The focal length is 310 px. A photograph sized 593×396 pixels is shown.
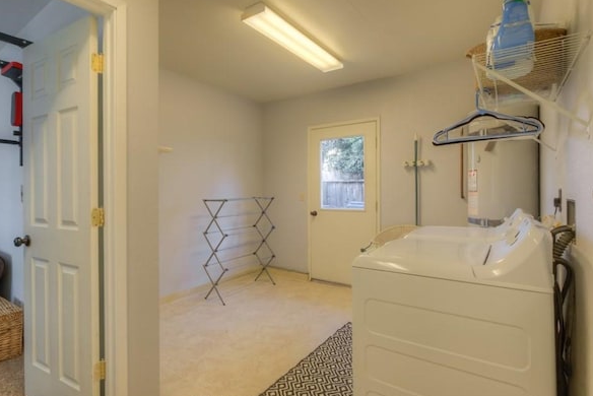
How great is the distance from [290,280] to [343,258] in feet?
2.70

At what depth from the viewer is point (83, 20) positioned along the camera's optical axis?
1.52m

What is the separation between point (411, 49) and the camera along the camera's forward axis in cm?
300

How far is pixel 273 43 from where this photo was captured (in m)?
2.83

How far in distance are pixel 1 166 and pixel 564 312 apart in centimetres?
419

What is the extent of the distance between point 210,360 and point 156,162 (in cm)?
151

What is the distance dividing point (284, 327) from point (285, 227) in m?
1.94

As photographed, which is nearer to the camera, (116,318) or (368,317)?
(368,317)

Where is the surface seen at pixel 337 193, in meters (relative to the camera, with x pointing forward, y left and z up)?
(4.17, -0.55, 0.06)

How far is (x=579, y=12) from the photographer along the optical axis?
104 cm

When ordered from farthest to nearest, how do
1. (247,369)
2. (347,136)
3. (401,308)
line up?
(347,136) > (247,369) > (401,308)

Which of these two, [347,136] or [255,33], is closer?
[255,33]

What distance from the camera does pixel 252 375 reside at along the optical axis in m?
2.07

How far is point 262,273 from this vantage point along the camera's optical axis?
15.0 ft

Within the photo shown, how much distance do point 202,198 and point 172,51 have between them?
1.68 meters

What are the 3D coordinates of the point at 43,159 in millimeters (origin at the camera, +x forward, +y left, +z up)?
(1719, 1464, 220)

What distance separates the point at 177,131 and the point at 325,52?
1.88 metres

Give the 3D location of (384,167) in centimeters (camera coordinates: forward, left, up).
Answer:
(381, -108, 38)

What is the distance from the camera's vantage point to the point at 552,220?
1.58m

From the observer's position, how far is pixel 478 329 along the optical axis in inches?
36.8

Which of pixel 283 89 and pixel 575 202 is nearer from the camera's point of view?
pixel 575 202

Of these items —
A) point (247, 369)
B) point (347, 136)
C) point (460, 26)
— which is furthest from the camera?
point (347, 136)

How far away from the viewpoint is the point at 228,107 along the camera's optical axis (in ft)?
13.8
